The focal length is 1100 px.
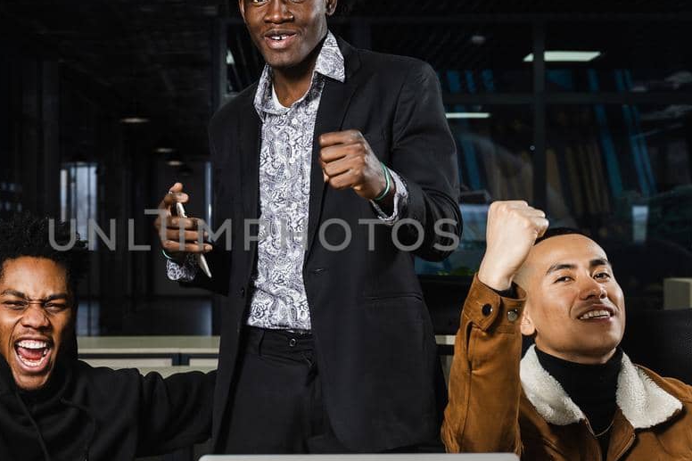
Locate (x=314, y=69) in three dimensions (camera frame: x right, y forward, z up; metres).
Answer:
(-0.06, 2.06, 0.30)

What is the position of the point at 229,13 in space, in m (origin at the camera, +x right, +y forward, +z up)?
(-0.24, 2.29, 0.45)

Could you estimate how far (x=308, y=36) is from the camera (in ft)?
6.59

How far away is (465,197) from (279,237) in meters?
6.99

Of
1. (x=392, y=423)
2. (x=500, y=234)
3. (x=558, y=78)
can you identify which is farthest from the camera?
(x=558, y=78)

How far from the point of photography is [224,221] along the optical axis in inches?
82.9

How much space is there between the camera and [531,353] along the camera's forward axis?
203 cm

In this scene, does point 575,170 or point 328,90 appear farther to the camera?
point 575,170

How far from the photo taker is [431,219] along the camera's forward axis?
1.87 m

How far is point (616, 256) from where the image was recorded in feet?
29.2

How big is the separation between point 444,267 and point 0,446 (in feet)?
23.1

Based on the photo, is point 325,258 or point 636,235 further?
point 636,235

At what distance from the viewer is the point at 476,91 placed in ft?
29.0

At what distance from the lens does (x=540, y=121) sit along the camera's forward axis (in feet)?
29.1

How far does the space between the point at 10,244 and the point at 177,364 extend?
2.33m

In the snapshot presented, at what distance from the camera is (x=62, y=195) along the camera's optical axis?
39.7 feet

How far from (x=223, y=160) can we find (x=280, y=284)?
11.3 inches

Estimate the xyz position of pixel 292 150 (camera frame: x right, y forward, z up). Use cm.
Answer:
(-10, 207, 15)

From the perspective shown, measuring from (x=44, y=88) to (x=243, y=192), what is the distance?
8810mm

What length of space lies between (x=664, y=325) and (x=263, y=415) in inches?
35.0

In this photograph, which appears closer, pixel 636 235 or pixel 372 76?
pixel 372 76

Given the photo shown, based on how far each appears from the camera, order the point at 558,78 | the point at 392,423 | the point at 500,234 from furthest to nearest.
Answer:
the point at 558,78
the point at 392,423
the point at 500,234

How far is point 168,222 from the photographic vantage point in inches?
74.4
